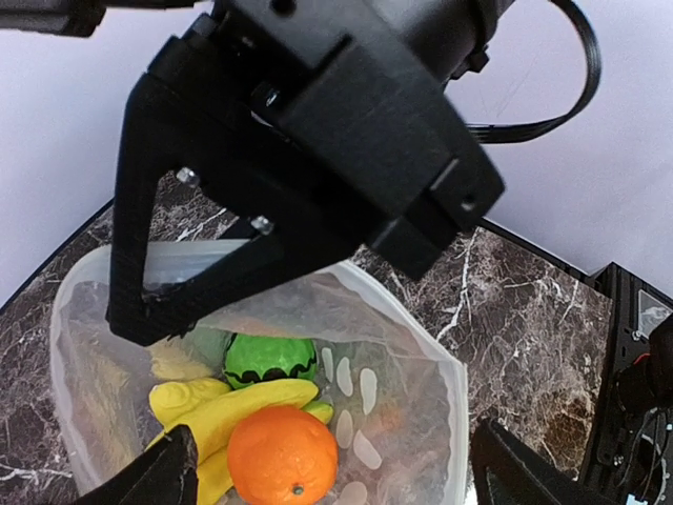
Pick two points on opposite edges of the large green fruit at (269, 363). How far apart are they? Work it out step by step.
Physical span ≈ 7.2 cm
Opposite edges: (225, 360), (315, 367)
Span in pixels = √((315 - 225)² + (367 - 360)²) = 90 px
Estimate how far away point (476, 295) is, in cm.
40.8
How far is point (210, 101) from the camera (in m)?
0.062
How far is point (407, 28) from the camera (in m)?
0.063
